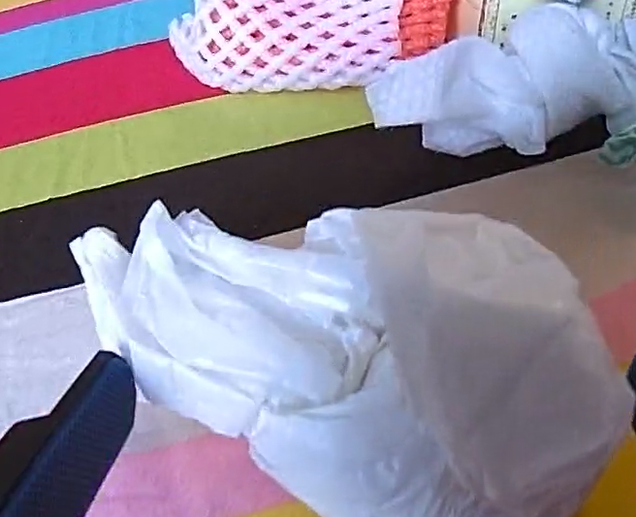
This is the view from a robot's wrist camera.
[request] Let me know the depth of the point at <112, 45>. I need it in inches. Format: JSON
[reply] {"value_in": 11.3}
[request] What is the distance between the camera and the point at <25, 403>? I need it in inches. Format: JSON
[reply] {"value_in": 5.9}
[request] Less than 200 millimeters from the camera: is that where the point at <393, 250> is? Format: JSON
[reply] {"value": true}
